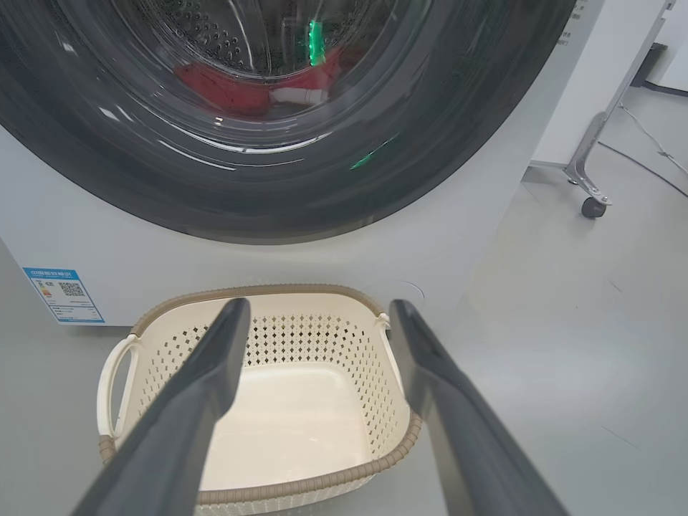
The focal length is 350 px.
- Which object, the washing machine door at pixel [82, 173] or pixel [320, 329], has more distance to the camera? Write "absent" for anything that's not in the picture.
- Pixel [320, 329].
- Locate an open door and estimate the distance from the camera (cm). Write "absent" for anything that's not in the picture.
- absent
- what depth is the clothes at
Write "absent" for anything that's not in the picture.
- 36.2 cm.
